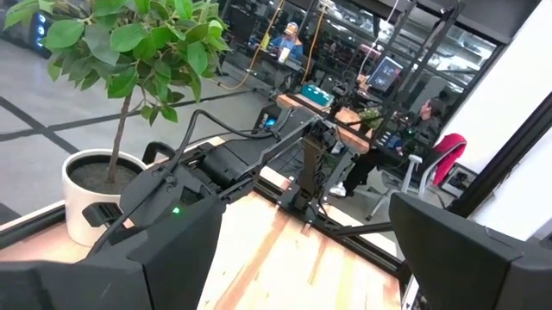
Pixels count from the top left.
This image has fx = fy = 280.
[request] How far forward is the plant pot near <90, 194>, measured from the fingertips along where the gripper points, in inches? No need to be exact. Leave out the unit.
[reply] 11
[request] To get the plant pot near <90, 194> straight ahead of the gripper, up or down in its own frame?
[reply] down
